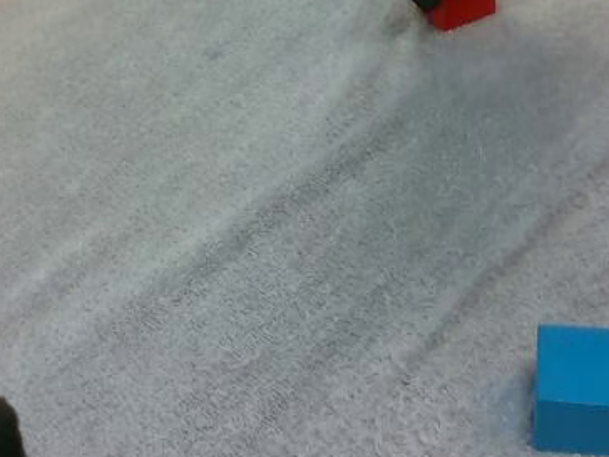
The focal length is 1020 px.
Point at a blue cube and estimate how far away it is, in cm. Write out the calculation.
Location: (584, 372)
Opposite edges: (581, 452), (589, 329)
Apparent size = √((589 − 581)² + (452 − 329)²) = 123 px
True size ≈ 5.2 cm
Depth = focal length × true size ÷ apparent size = 1020 × 5.2 ÷ 123 = 43.1 cm
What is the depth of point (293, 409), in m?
0.469
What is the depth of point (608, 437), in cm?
42.6
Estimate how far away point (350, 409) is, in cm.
46.5
